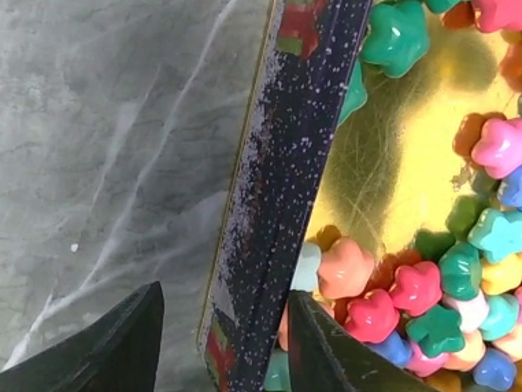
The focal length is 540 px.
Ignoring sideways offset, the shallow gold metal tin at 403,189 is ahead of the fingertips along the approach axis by 66 millimetres.
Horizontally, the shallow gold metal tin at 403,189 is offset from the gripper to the right.
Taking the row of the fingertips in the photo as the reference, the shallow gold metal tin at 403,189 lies above it.
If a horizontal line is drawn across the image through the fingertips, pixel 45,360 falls below it.
